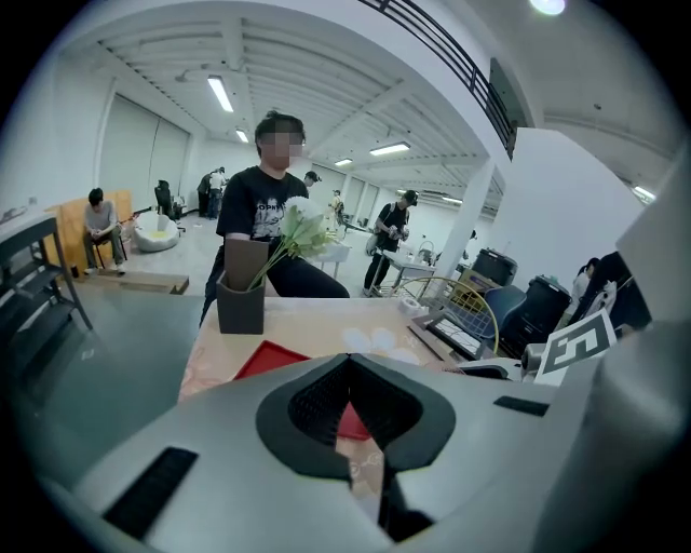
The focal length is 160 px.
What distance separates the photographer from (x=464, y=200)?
6.487 ft

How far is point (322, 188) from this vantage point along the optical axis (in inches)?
194.38

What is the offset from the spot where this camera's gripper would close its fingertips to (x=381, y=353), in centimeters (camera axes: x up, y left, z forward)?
(-10.8, -6.4, 20.2)

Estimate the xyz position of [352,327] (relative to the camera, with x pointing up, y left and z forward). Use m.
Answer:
(-0.121, -0.014, 0.364)

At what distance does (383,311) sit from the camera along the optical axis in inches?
18.17

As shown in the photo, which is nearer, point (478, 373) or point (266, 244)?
point (478, 373)

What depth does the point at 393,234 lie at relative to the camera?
2102mm

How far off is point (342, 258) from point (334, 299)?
1.642 meters

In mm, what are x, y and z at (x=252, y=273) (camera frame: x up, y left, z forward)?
(3, 176, 279)

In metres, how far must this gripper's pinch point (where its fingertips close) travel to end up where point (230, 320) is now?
0.252

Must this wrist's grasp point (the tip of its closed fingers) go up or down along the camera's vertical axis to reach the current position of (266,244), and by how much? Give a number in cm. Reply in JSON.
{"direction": "up", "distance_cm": 11.0}

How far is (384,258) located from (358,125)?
2770 mm

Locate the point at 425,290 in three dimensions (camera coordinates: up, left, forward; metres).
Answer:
(-0.223, -1.212, 2.338)

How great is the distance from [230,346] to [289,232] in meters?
0.226

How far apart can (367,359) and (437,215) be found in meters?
5.593

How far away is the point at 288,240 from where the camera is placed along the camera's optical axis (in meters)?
0.287

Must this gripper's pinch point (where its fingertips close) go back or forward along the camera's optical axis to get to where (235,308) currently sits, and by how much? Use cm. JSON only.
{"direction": "forward", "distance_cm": 13.4}

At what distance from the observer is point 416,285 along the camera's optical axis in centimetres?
254.3

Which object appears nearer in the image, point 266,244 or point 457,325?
point 266,244

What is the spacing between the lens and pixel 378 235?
2282 millimetres

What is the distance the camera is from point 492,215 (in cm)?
351.5

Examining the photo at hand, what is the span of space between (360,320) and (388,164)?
5.037 metres

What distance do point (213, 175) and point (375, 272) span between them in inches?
192.89

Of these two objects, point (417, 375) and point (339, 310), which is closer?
point (417, 375)

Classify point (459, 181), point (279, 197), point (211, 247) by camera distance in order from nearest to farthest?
1. point (279, 197)
2. point (211, 247)
3. point (459, 181)

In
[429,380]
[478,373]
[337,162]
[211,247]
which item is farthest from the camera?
[337,162]

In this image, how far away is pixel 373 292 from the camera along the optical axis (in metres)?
2.340
